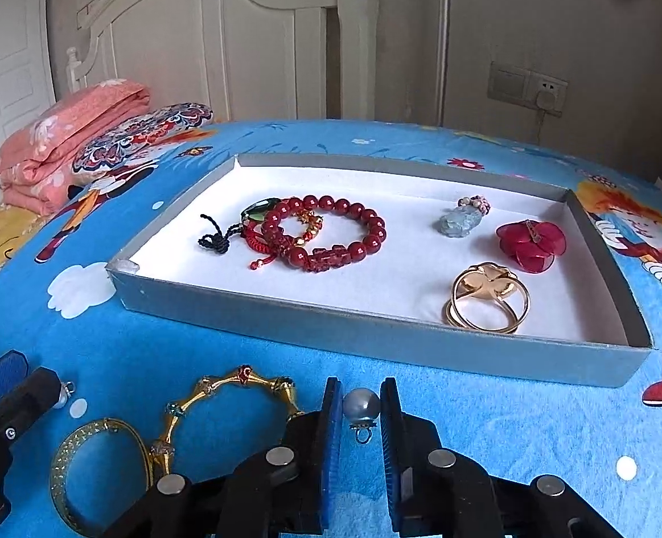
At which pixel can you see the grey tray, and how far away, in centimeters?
(360, 336), 14.8 centimeters

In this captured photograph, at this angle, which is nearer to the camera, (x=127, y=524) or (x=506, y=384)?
(x=127, y=524)

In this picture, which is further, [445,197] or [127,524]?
[445,197]

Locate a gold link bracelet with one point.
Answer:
[223, 404]

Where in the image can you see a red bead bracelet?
(328, 233)

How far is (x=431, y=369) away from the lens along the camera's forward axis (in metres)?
0.151

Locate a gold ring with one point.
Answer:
(490, 299)

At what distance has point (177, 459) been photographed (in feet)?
0.396

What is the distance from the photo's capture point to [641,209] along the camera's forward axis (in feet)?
0.962

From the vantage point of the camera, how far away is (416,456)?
2.76 inches

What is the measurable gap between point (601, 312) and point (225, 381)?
20.6 cm

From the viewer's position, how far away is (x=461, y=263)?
0.207 metres

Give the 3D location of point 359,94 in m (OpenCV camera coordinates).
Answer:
(0.058, -0.405, 0.742)

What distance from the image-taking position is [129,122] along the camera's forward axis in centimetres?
77.8

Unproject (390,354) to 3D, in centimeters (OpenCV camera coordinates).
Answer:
(2.6, 3.8, 15.1)

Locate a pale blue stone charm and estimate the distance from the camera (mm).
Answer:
(459,219), 226 mm

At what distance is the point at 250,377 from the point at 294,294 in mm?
59

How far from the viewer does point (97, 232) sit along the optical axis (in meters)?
0.284

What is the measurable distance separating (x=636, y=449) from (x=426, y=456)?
0.129 metres

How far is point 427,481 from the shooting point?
63 millimetres

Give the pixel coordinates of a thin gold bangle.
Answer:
[92,475]

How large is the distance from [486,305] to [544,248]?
5.7cm

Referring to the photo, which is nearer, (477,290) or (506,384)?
(506,384)
